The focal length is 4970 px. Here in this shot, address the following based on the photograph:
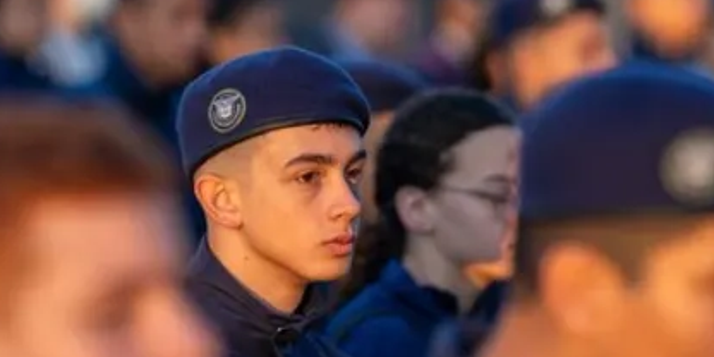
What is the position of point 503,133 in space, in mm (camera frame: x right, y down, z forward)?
(378, -117, 12816)

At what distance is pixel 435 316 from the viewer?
40.1 ft

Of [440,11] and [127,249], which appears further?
[440,11]

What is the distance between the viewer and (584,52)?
2069 cm

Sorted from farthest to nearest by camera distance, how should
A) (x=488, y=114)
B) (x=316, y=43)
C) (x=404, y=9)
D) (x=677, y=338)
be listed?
(x=316, y=43), (x=404, y=9), (x=488, y=114), (x=677, y=338)

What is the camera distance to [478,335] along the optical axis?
21.0 feet

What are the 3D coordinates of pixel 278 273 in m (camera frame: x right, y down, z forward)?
(-0.17, 0.21, 10.82)

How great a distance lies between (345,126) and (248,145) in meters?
0.31

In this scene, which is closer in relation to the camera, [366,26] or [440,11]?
[366,26]

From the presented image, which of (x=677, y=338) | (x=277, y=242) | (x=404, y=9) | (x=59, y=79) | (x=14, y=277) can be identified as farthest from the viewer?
(x=404, y=9)

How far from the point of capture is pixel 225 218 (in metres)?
11.1

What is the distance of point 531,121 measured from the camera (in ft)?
21.2

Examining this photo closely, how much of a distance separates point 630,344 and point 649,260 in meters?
0.11

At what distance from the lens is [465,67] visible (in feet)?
80.5

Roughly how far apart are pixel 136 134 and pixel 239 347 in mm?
4520

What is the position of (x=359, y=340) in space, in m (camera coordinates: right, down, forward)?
(0.01, 0.39, 11.88)

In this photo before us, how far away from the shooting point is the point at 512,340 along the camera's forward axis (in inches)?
245

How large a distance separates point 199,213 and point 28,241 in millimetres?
8353

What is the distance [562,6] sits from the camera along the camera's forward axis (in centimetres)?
2096

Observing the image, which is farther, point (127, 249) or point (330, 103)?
point (330, 103)

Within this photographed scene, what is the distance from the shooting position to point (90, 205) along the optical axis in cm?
536

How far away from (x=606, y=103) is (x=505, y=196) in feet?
21.8

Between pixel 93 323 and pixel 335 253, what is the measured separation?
5778 millimetres
